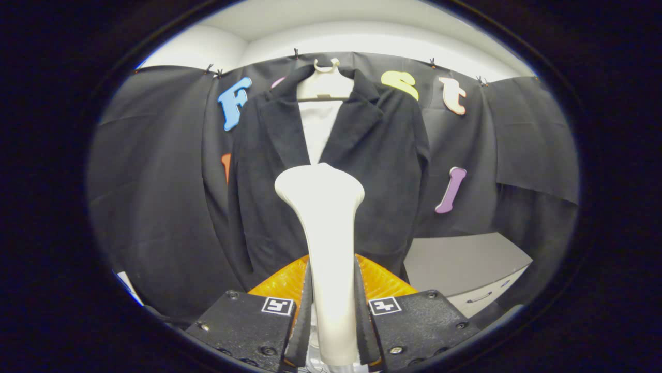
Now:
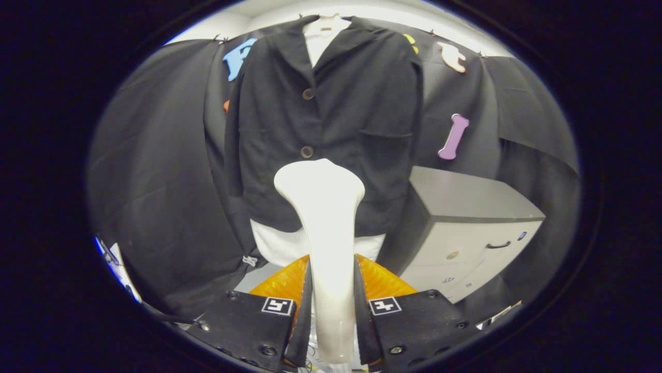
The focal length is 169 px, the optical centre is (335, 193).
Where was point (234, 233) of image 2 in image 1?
[238, 280]
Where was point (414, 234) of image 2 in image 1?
hidden
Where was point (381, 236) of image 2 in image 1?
hidden
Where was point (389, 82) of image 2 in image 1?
[393, 190]
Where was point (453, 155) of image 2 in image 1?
[449, 208]
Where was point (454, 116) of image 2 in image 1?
[452, 170]
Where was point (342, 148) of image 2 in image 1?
hidden
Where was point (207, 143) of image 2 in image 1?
[207, 196]
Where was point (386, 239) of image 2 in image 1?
hidden
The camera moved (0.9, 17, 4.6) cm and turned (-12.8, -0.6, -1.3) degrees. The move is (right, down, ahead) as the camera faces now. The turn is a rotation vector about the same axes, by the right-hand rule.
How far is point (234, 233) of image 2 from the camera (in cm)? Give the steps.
Match in image 1: (238, 280)
Lens distortion: too large to triangulate
Estimated depth ≈ 110.3 cm
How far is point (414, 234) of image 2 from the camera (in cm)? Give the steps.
Match in image 1: hidden, so can't triangulate
Estimated depth ≈ 29.4 cm
